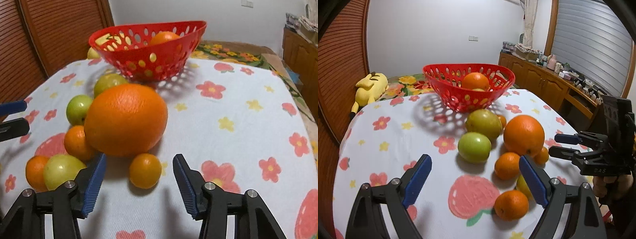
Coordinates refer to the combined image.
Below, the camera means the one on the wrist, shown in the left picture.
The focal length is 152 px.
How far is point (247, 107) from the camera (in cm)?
19.7
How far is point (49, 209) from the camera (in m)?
0.062
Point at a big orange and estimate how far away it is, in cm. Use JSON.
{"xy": [126, 120], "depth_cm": 12.9}
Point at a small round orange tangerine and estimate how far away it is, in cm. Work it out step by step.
Location: (145, 169)
Endpoints: (129, 164), (160, 177)
Size in pixels = sqrt((160 - 129)^2 + (177 - 164)^2) = 34 px
True size ≈ 3.2 cm
Depth = focal length * true size / size in pixels = 152 * 3.2 / 34 = 14.3 cm
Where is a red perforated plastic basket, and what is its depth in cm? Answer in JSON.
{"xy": [168, 61], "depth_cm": 23.0}
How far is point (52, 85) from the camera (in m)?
0.391
